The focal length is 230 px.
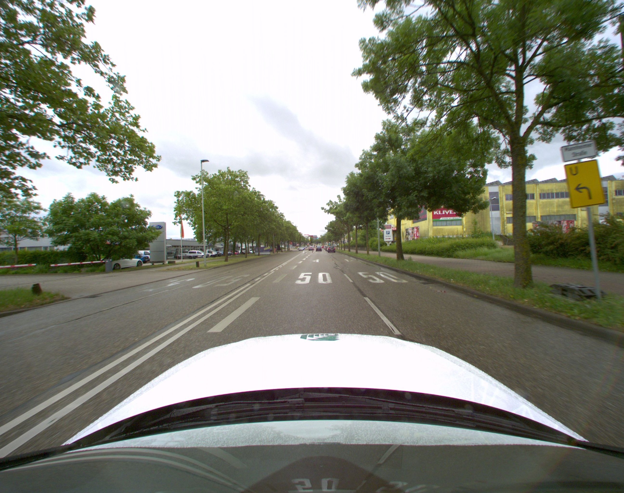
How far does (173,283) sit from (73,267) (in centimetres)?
1500

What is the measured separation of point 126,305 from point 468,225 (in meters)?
52.4

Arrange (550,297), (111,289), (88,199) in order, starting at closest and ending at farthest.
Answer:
(550,297) → (111,289) → (88,199)

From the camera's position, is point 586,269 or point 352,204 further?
point 352,204

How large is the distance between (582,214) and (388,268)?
55658 millimetres

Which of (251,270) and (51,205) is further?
(51,205)

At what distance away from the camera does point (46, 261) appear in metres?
20.2

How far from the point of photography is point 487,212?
45432 millimetres

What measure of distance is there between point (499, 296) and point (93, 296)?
14559 millimetres

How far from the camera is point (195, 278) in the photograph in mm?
13424

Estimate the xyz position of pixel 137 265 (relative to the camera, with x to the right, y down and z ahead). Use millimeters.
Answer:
(-19446, 2167, 25396)

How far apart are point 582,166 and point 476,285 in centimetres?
388

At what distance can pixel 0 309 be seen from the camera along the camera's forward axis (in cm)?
720

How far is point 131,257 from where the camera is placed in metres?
20.3

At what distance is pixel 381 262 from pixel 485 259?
6.91 meters

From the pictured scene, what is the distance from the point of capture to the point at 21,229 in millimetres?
17917

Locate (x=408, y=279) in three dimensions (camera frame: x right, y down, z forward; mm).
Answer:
(4070, 1491, 10304)

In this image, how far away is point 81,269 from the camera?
63.6ft

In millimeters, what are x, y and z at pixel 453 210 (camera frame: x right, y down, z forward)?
(8994, -2270, 15278)

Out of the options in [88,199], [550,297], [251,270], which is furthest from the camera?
[88,199]

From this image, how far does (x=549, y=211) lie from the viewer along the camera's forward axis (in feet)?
148

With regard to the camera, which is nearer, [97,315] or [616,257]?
[97,315]

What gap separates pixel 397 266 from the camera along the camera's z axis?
14.6 m
